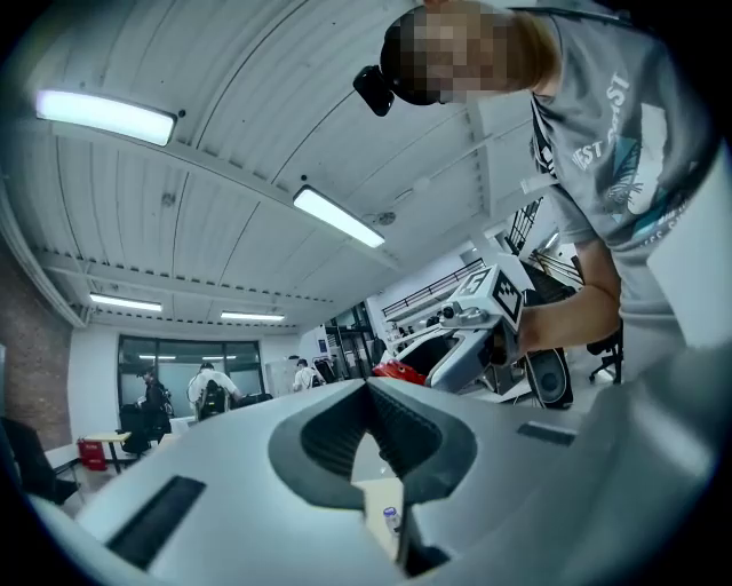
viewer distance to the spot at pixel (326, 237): 2.35 meters
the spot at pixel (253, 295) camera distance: 2.91 meters
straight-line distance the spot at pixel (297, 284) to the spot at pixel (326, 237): 1.34 meters
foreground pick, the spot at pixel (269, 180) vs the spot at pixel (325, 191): the spot at pixel (269, 180)
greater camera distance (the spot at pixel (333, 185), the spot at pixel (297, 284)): the spot at pixel (297, 284)
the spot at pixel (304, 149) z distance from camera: 1.21 meters
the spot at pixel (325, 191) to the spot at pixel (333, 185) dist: 0.11 meters
